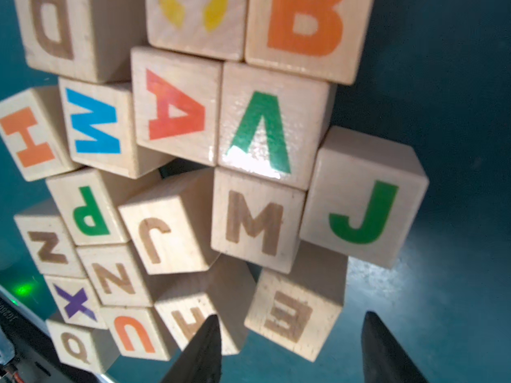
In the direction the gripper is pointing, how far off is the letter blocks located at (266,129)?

About 14 mm.

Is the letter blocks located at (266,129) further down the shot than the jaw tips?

No.

